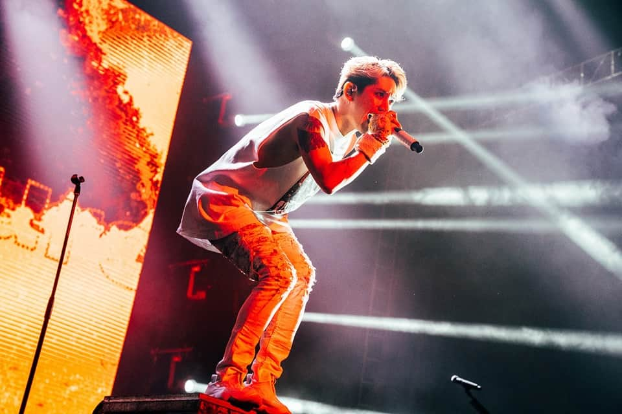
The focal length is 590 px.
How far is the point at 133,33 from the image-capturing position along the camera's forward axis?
22.5 ft

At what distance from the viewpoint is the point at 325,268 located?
259 inches

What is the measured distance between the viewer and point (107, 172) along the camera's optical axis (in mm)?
6312

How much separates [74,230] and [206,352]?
1.95m

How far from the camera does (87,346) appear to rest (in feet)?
19.5

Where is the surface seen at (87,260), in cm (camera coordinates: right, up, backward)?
(-228, -54, -605)

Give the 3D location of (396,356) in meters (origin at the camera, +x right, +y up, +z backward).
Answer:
(0.86, -1.49, -5.93)

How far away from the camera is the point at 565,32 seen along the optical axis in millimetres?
5609

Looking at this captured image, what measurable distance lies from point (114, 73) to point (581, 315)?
5.26m

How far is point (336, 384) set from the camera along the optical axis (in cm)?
595

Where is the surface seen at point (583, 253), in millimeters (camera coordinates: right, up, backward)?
(2382, -405, -5199)

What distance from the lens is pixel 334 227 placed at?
6.74 m

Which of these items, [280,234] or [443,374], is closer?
[280,234]

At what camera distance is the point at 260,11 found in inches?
273

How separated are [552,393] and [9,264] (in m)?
4.88

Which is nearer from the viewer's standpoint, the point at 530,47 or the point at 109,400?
the point at 109,400

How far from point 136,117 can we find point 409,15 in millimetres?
3190

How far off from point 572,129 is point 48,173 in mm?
5020

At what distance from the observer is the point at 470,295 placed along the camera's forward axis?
18.9 ft

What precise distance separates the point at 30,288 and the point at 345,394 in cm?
317

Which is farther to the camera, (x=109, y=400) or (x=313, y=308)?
(x=313, y=308)

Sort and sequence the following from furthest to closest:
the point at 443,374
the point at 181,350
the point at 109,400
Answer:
the point at 181,350 → the point at 443,374 → the point at 109,400

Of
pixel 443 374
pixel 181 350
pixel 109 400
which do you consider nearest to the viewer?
pixel 109 400
